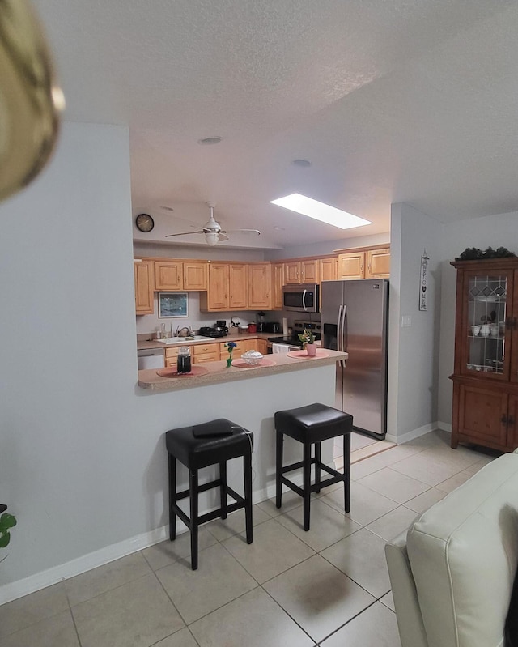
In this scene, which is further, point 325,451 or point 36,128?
point 325,451

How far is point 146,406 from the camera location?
7.61 feet

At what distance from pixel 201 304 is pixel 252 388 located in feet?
11.0

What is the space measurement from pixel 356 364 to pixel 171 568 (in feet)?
8.53

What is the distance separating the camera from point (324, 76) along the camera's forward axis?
183cm

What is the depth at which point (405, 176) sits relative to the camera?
3039 millimetres

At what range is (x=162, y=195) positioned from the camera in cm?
408

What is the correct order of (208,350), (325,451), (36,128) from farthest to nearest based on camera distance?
(208,350)
(325,451)
(36,128)

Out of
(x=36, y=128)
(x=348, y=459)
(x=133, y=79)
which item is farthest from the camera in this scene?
(x=348, y=459)

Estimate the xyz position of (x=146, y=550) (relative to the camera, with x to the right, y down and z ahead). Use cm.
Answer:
(-67, 133, 230)

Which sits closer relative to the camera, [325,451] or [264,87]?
[264,87]

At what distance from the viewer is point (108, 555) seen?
2.21m

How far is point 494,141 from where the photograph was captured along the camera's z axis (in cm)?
243

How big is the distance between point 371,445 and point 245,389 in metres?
1.78

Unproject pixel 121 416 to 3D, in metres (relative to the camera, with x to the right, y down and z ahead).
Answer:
(-0.79, 0.53, 2.24)

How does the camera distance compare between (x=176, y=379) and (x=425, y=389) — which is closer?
(x=176, y=379)

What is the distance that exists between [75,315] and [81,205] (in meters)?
0.59

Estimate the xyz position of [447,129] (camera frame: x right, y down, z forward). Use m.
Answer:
(1.13, -1.16, 2.33)

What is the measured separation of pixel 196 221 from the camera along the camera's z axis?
201 inches

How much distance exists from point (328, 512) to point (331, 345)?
6.81 feet

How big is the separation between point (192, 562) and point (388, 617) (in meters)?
1.02

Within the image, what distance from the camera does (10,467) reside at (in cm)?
194

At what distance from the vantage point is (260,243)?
5816mm
